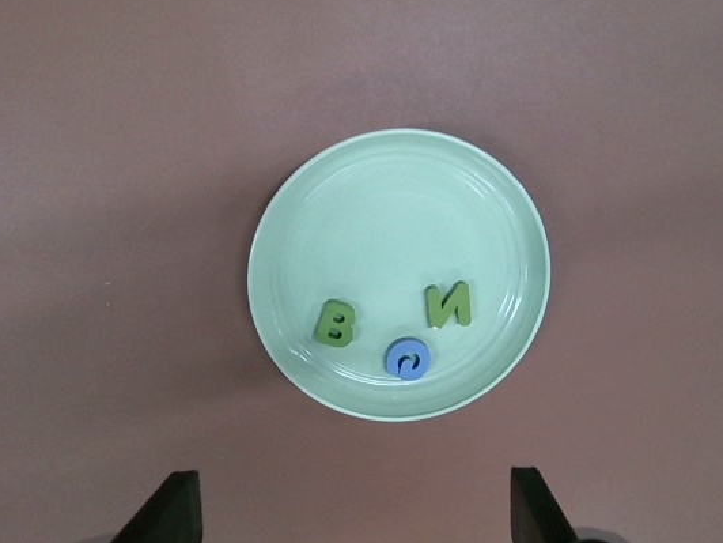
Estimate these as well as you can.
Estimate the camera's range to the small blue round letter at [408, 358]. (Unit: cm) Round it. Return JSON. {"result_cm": 37}
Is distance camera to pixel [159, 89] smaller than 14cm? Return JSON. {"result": false}
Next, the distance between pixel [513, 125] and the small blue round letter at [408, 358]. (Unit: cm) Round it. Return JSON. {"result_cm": 17}
